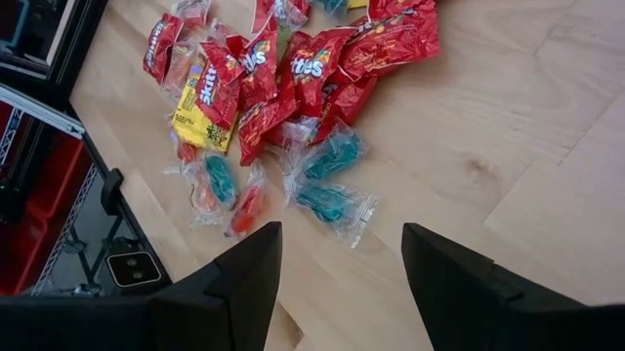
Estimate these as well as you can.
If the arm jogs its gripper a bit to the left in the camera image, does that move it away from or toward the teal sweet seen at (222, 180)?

toward

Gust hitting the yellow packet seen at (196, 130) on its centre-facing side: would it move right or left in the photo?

left

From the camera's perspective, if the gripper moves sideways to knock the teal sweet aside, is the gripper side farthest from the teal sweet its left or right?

right

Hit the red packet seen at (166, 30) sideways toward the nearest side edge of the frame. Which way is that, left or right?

left

